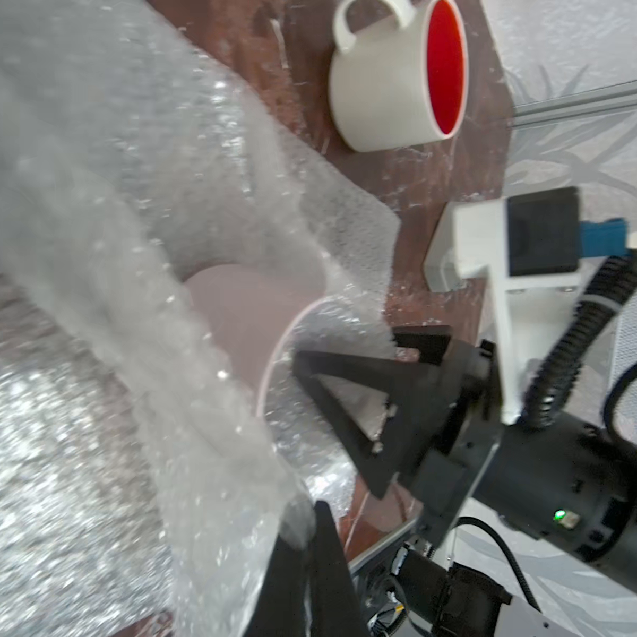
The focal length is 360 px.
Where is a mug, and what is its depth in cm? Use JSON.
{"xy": [399, 65], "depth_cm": 23.9}
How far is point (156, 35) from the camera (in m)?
0.181
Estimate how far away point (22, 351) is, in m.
0.155
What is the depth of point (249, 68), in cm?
22.5
